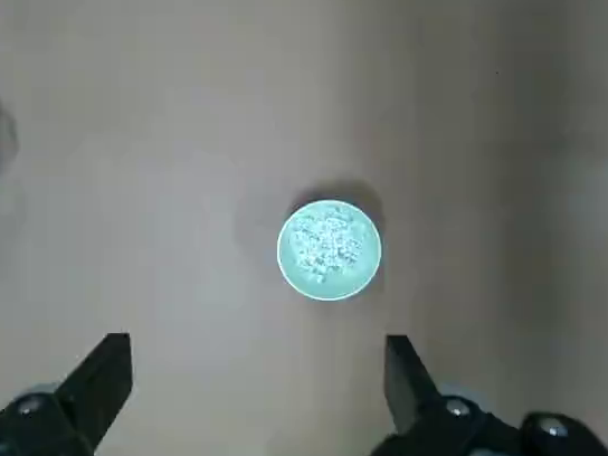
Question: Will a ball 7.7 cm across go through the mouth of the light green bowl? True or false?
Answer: True

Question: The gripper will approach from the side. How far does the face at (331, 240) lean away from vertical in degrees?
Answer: 88

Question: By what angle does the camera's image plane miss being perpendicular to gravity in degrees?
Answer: 12

